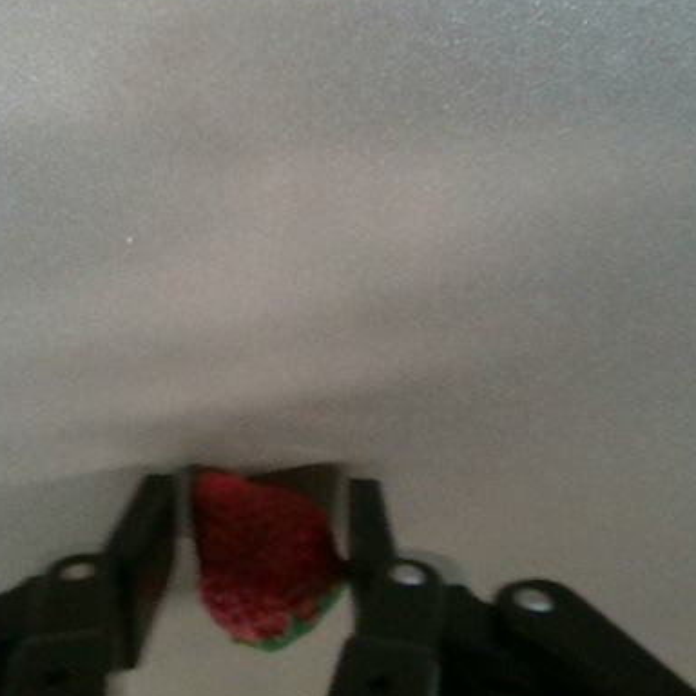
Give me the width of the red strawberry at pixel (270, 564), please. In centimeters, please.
Approximately 2.8 cm.
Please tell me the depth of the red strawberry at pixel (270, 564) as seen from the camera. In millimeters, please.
Approximately 138 mm.
